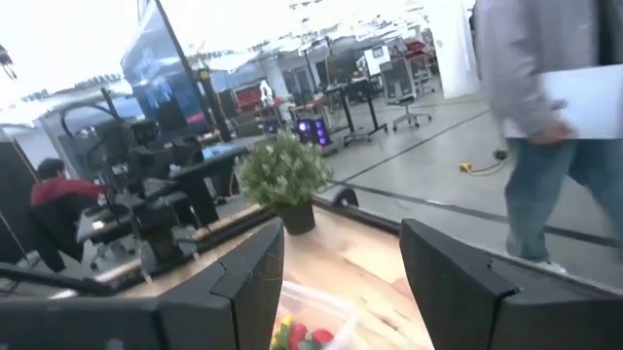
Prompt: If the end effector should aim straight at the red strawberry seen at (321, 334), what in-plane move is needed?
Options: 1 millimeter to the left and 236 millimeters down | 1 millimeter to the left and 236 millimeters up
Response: 1 millimeter to the left and 236 millimeters down

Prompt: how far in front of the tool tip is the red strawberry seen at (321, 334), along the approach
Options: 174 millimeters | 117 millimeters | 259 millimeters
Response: 174 millimeters

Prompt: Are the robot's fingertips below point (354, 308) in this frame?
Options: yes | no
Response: no

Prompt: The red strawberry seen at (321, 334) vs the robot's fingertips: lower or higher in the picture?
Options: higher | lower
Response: lower

